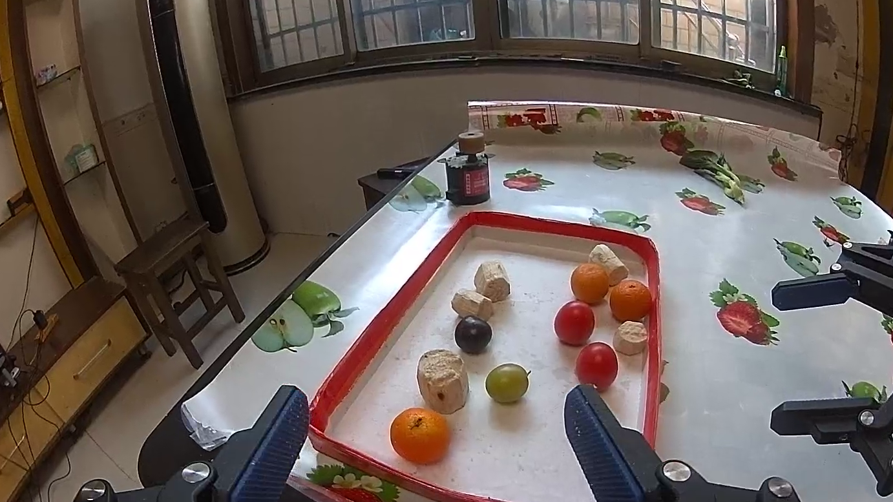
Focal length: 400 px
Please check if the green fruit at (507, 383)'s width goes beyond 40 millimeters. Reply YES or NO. NO
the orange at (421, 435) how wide about 1.4 inches
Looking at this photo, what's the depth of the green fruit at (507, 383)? about 9.7 inches
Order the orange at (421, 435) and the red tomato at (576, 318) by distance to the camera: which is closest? the orange
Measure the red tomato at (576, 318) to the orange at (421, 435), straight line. about 5.6 inches
